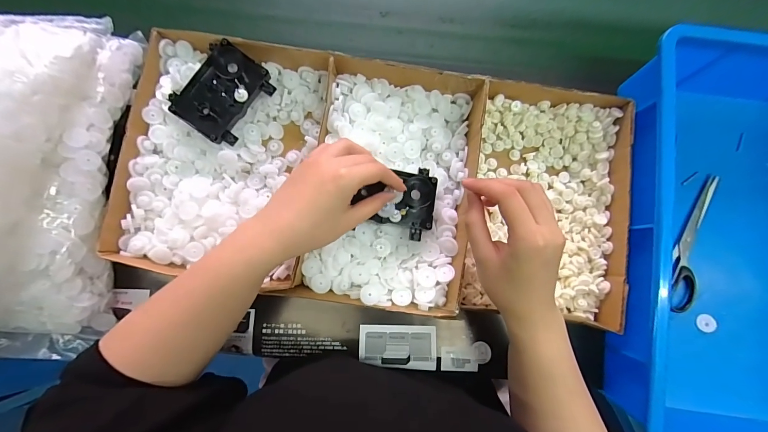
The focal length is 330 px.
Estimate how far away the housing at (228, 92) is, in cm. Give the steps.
Edges: (249, 56), (193, 129)
Real span ≈ 10.4 cm
Span in pixels = √((249 − 193)² + (129 − 56)²) = 92 px
Depth = focal length × real span / span in pixels = 330 × 10.4 / 92 = 37.3 cm
